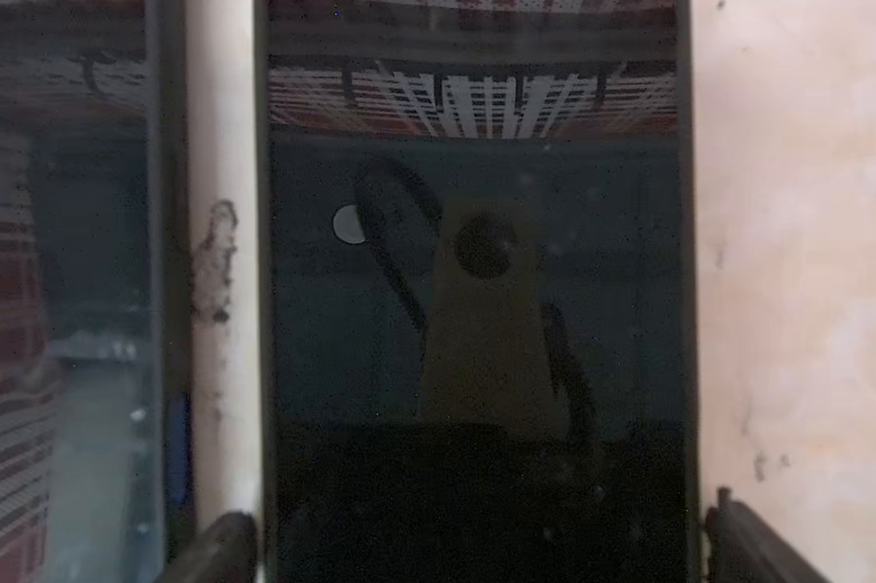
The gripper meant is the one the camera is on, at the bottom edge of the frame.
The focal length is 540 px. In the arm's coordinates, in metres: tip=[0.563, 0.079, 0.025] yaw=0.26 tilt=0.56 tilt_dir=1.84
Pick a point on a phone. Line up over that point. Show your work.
Phone: pixel (485, 576)
Going straight down, the gripper lands at: (476, 553)
Offset right in the picture ~ 0.001 m
Offset up in the picture ~ -0.002 m
Picture right, in the arm's axes = (cos(yaw), sin(yaw)) = (cos(0.26), sin(0.26)) = (0.966, 0.257)
Picture up, in the arm's axes = (-sin(yaw), cos(yaw)) = (-0.257, 0.966)
Move = offset right * picture right + offset up * picture up = 0.001 * (0.966, 0.257) + (-0.002) * (-0.257, 0.966) = (0.001, -0.002) m
New position = tip + move = (0.563, 0.079) + (0.001, -0.002) = (0.564, 0.077) m
Length of the move = sqrt(0.001**2 + (-0.002)**2) = 0.002 m
Lined up already (within 0.02 m)? 0.002 < 0.02, so yes
